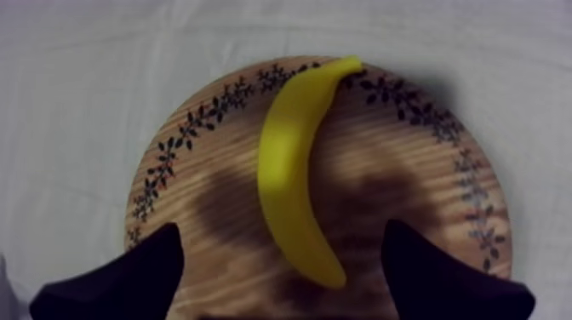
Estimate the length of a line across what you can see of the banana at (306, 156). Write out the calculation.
Physical span ≈ 12.7 cm
Endpoints: (298, 270), (313, 69)
Span in pixels = sqrt((313 - 298)^2 + (270 - 69)^2) = 202 px
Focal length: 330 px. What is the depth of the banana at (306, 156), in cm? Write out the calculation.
Distance = focal length * physical span / span in pixels = 330 * 12.7 / 202 = 20.7 cm
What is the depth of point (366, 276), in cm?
21.7
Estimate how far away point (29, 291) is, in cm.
30.5
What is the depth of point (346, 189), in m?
0.222
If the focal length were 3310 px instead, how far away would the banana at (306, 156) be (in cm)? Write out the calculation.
Distance = focal length * physical span / span in pixels = 3310 * 12.7 / 202 = 208.1 cm
